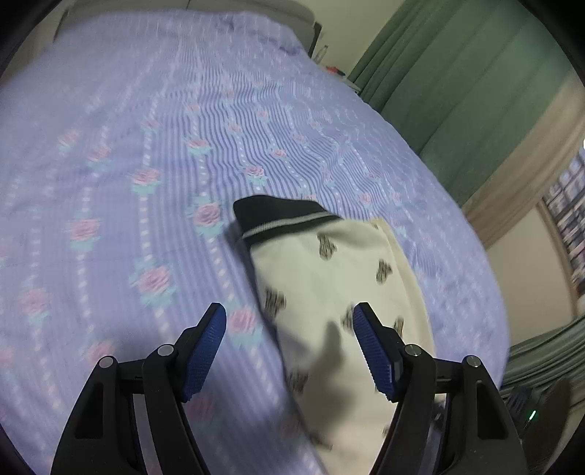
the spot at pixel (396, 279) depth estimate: 206 mm
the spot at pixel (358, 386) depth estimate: 129 mm
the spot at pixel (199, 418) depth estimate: 104 mm
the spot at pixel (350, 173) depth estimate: 308 mm
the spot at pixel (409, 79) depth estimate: 1135 mm
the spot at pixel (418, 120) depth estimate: 1198 mm
